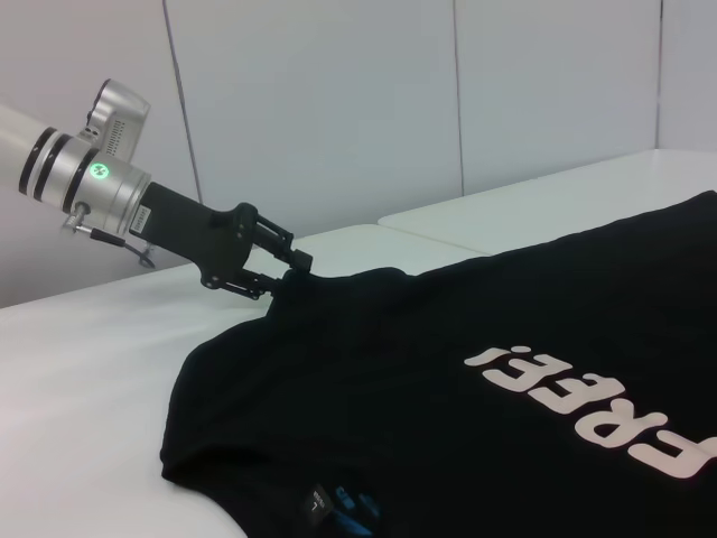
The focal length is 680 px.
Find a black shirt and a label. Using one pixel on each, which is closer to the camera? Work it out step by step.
Black shirt: pixel (519, 392), depth: about 42.9 cm
Label: pixel (319, 504), depth: about 31.9 cm
Depths: 31.9 < 42.9
Closer: label
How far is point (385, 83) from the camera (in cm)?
95.0
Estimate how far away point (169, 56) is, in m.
0.820
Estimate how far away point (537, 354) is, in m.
0.480
